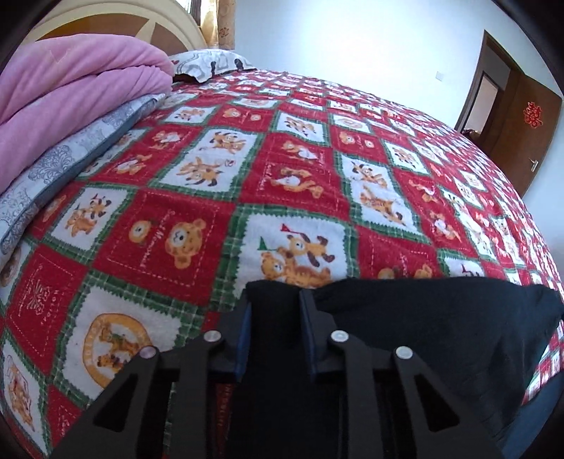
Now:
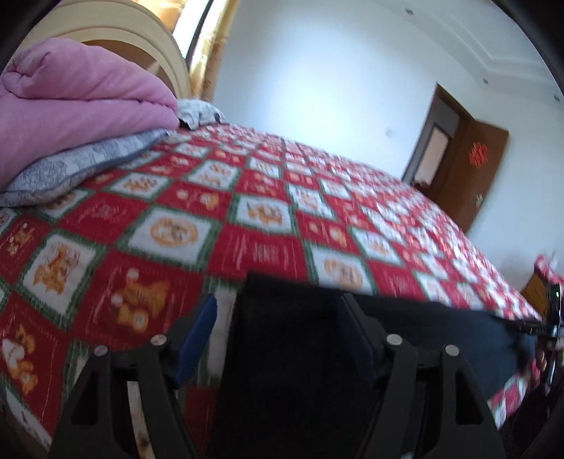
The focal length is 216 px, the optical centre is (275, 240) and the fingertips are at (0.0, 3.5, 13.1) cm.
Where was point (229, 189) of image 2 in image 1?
[237, 178]
